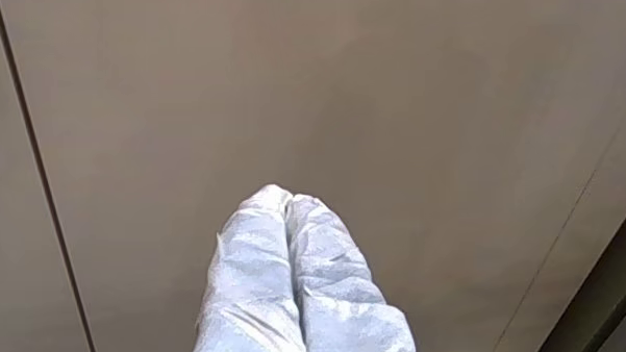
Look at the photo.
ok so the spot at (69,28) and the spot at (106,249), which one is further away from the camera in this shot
the spot at (106,249)
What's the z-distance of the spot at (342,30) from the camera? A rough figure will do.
41 cm
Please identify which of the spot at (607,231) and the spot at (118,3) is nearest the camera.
the spot at (118,3)
